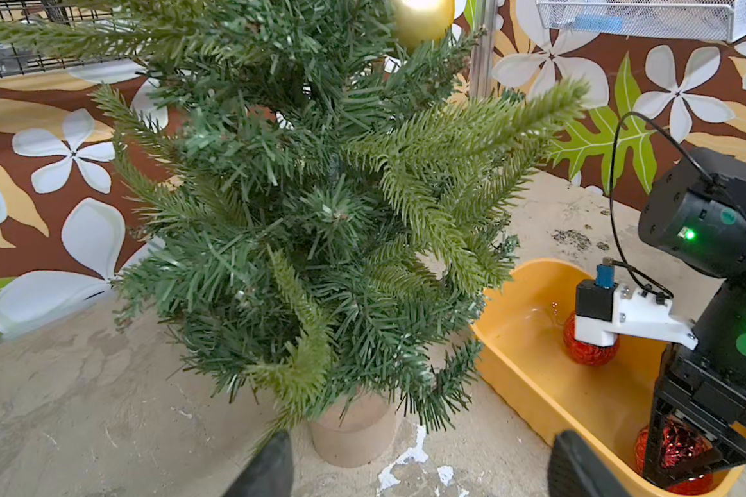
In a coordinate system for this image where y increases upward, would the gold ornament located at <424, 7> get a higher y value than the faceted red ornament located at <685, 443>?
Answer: yes
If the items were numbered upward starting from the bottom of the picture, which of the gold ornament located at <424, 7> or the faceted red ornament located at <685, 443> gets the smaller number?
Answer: the faceted red ornament
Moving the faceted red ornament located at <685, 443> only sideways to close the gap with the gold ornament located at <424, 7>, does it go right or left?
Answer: left
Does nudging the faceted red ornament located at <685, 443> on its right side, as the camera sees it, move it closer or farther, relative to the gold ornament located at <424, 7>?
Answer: closer
